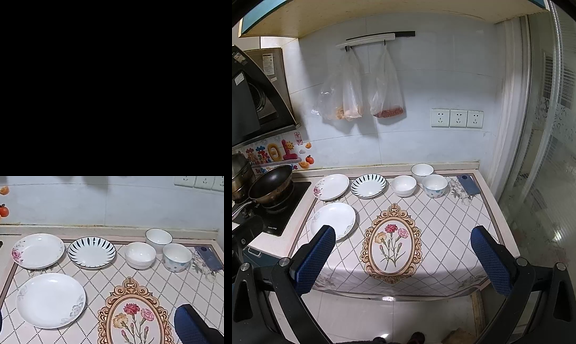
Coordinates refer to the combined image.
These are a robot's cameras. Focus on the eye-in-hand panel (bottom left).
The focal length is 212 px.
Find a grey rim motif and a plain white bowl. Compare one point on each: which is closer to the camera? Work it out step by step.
Grey rim motif: at (77, 307), depth ≈ 60.4 cm
Plain white bowl: at (140, 254), depth ≈ 76.3 cm
Depths: 60.4 < 76.3
Answer: grey rim motif
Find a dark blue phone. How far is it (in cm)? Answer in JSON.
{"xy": [208, 258], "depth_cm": 78.3}
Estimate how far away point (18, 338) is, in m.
0.518
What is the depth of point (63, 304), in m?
0.619
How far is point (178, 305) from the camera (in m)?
0.610
